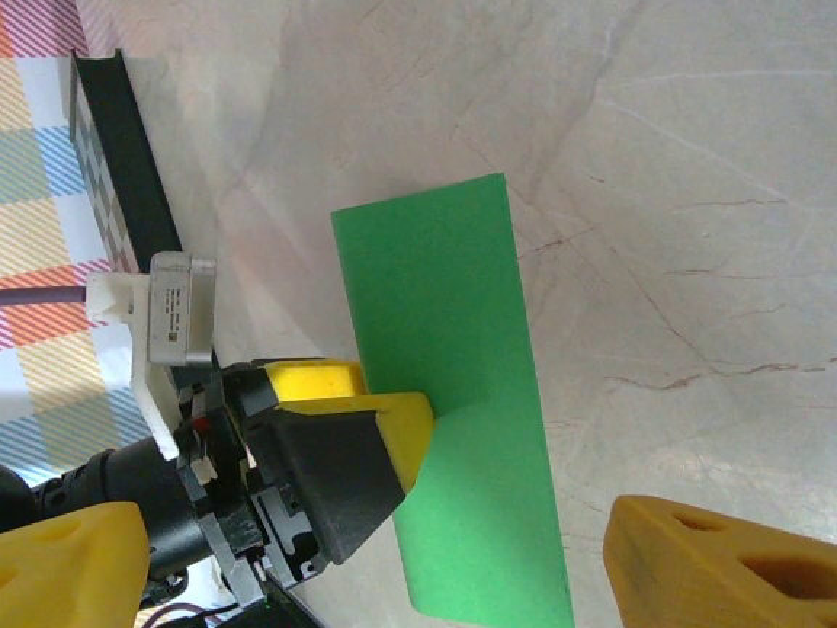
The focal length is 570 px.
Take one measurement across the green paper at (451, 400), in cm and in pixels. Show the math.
Physical span: about 19.4 cm
Edge pixels: (417, 195), (489, 625)
Apparent span = sqrt((489 - 417)^2 + (625 - 195)^2) = 436 px
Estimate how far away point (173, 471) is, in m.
0.223
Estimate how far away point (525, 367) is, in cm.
20.4
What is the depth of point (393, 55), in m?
0.222
